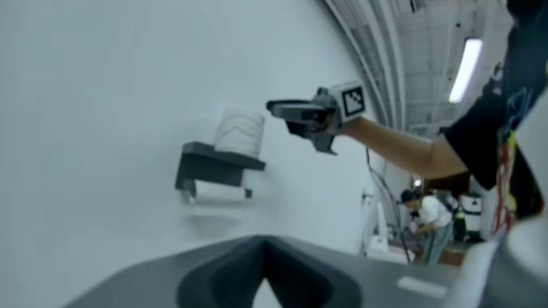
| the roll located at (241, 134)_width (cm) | 10 |
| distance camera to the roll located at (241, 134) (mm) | 299 |
